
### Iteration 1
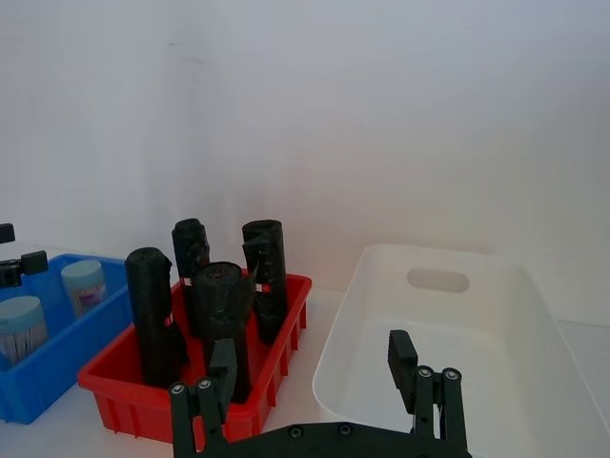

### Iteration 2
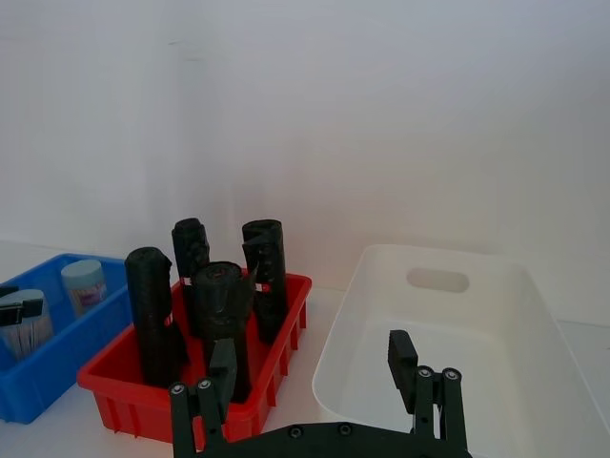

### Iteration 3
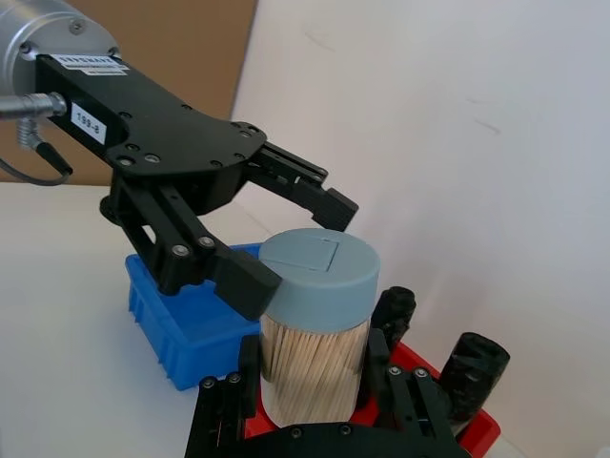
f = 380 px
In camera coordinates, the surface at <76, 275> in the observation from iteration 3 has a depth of 0.509 m.
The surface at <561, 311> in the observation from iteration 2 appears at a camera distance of 0.539 m.
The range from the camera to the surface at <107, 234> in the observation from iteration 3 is 0.610 m.
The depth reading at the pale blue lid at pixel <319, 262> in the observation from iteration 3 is 0.134 m.
